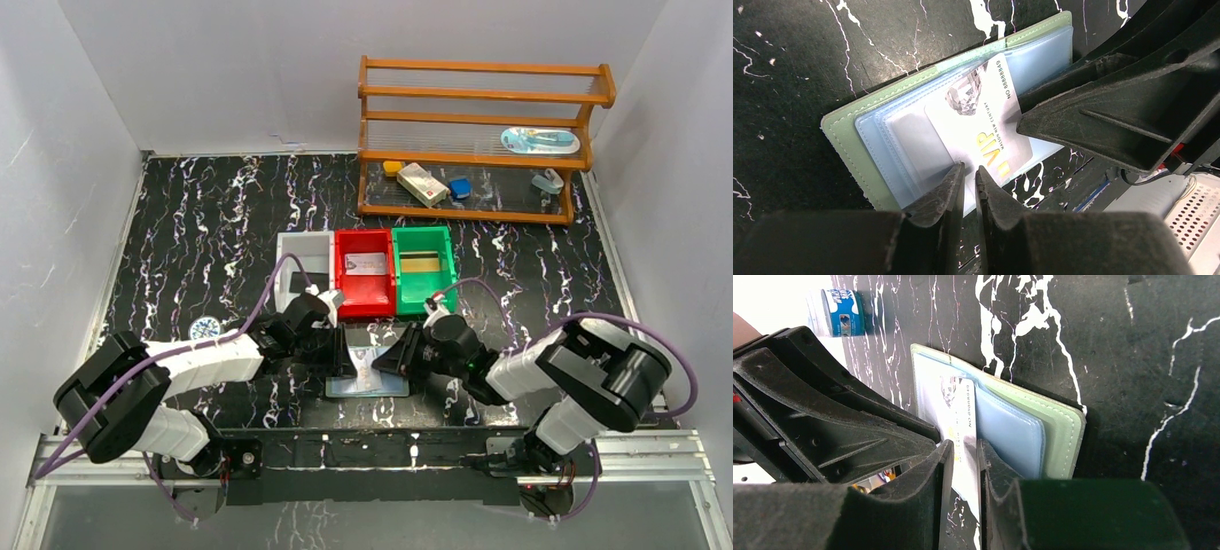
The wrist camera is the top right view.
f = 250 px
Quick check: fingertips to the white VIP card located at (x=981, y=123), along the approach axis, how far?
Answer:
about 1.9 centimeters
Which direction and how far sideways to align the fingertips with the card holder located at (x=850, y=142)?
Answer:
5.2 centimeters left
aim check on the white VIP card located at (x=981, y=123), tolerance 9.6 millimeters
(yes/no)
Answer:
no
